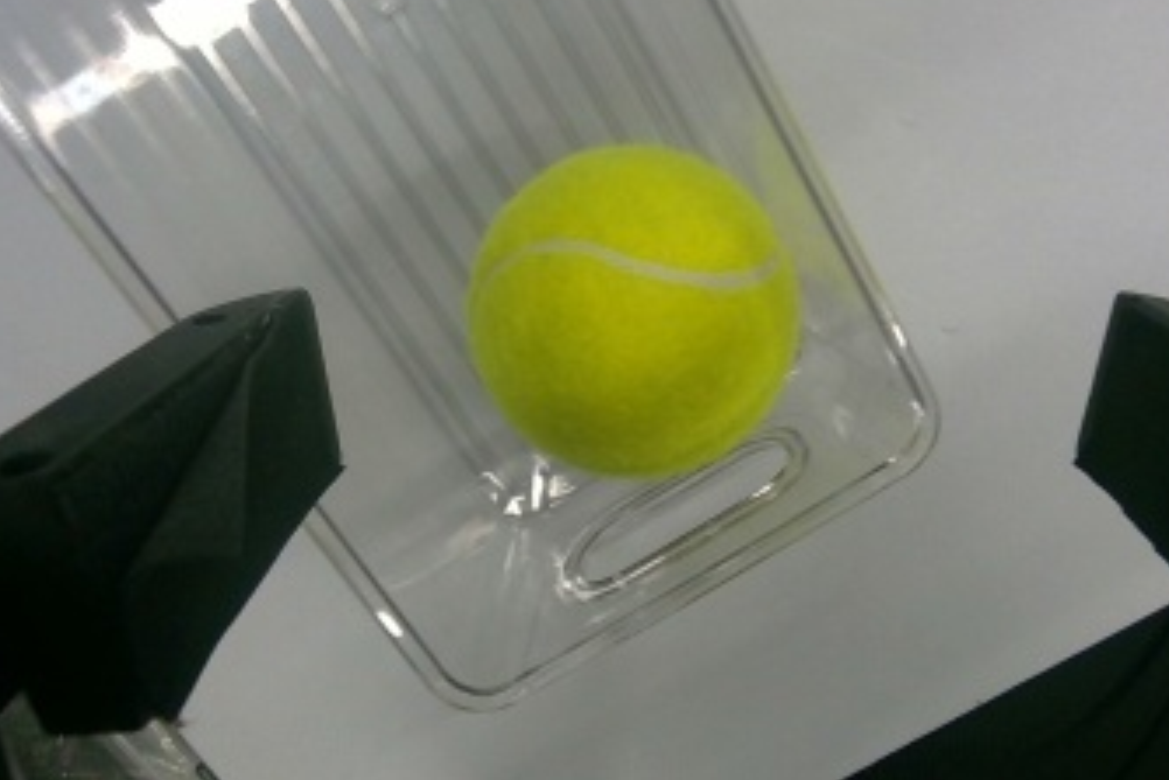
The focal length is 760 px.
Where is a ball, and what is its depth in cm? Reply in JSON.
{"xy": [635, 313], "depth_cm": 12.7}
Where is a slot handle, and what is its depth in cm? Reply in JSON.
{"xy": [687, 515], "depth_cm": 20.9}
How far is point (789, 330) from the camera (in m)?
0.14
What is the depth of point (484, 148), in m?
0.18
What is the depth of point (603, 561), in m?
0.21
